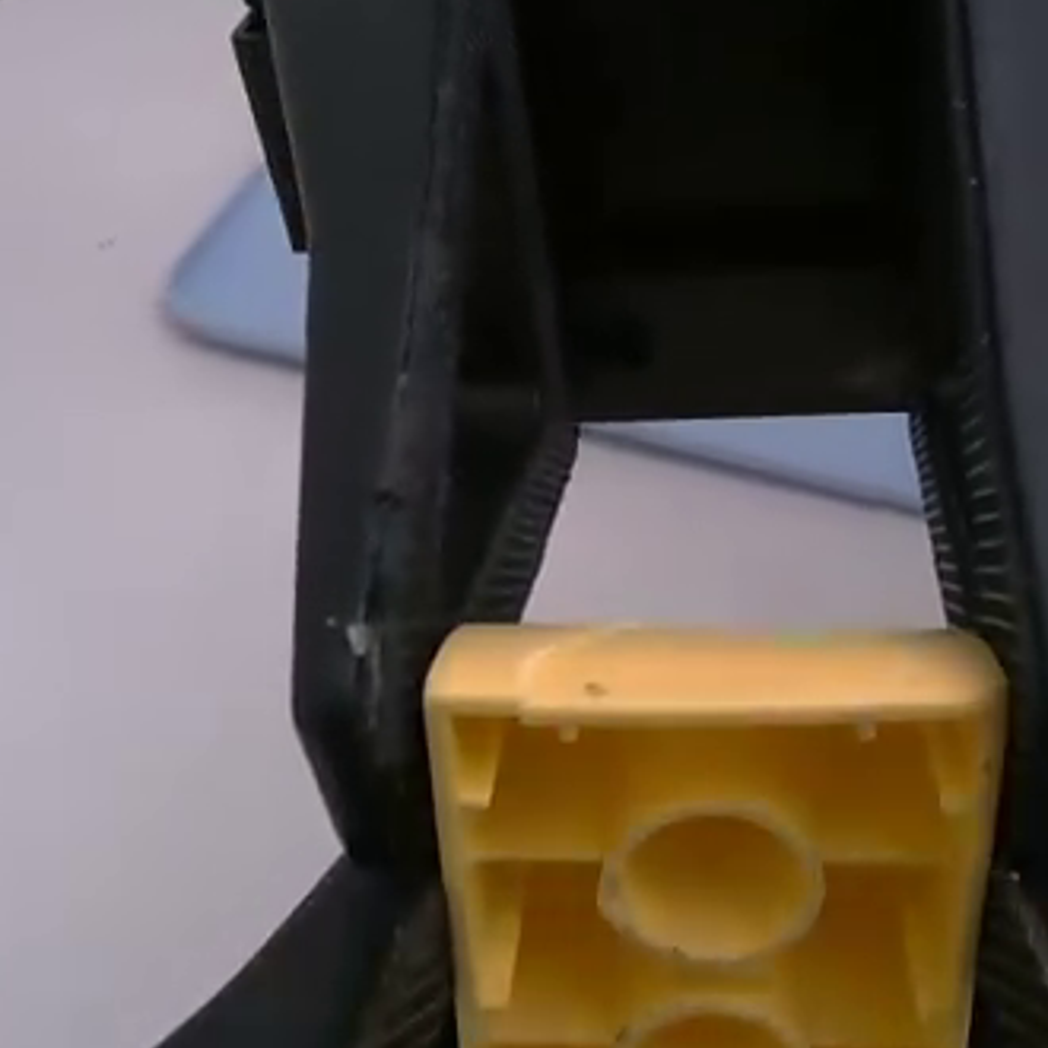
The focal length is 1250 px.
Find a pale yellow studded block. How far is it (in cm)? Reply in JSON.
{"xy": [719, 836], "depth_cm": 7.3}
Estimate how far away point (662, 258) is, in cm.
13.3
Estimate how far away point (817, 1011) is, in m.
0.076
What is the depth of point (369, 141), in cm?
8.5
